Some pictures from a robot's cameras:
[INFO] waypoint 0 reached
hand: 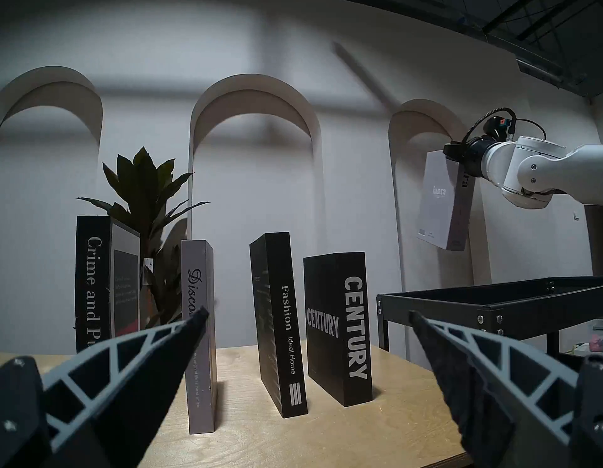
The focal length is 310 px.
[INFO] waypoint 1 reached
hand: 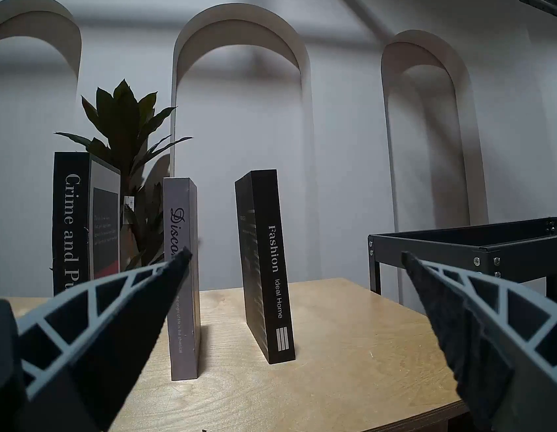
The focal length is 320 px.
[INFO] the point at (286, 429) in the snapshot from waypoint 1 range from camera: 0.3m
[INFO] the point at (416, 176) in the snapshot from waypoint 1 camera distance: 2.2m
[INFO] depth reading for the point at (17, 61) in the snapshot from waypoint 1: 1.6m
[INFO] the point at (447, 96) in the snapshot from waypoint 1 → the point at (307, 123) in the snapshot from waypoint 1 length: 1.2m
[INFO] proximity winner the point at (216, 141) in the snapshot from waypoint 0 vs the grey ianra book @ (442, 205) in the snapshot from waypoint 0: the grey ianra book @ (442, 205) in the snapshot from waypoint 0
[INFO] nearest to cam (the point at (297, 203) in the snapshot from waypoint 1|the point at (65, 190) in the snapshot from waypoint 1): the point at (65, 190) in the snapshot from waypoint 1
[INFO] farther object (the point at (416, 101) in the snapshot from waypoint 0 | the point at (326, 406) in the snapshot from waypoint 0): the point at (416, 101) in the snapshot from waypoint 0
